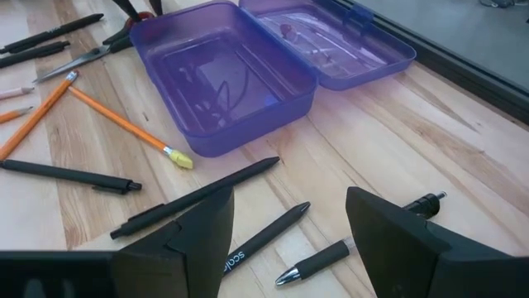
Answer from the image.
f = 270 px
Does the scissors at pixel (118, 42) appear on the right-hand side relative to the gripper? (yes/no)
No.
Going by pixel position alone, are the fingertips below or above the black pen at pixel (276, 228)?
Above.
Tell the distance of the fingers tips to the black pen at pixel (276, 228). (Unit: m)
0.099 meters.
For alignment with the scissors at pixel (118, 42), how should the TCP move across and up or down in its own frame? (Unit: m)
0.209 meters left and 0.066 meters up.
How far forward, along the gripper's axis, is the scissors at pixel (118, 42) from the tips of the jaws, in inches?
About 11.3 inches.
